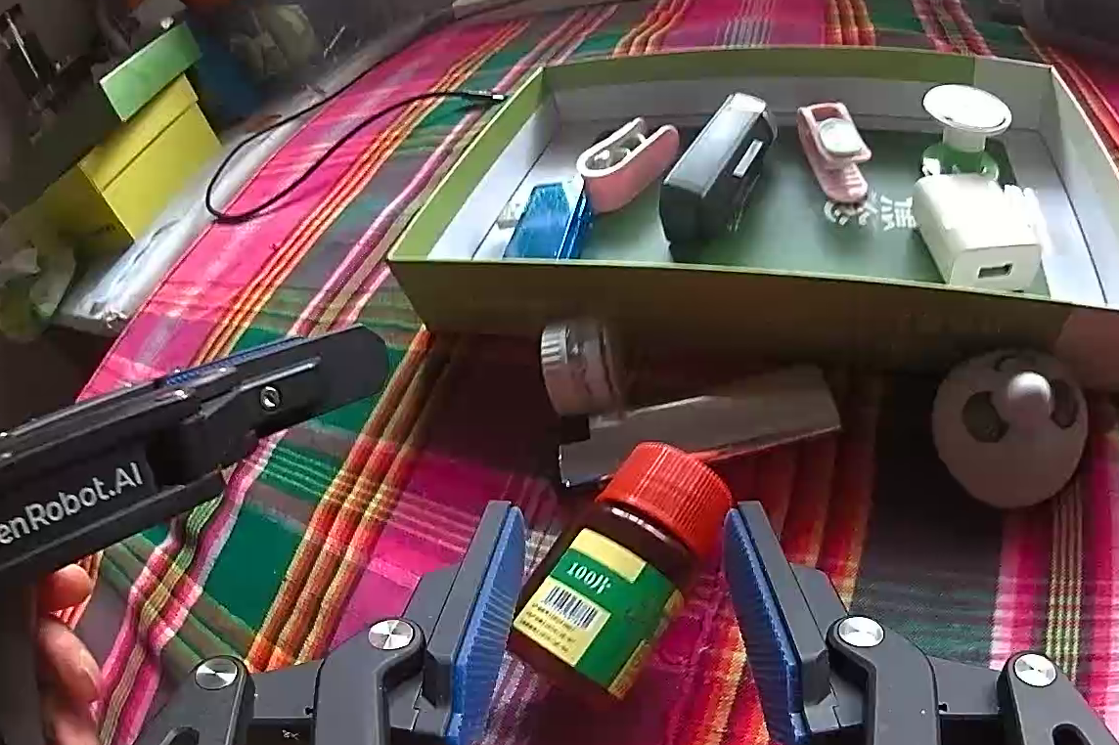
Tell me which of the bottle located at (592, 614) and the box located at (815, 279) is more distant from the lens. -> Farther: the box
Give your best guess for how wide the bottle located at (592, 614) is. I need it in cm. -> I'd estimate 3 cm.
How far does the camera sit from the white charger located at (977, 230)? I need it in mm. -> I'd estimate 157 mm.
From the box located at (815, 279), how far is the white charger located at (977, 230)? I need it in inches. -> approx 3 in
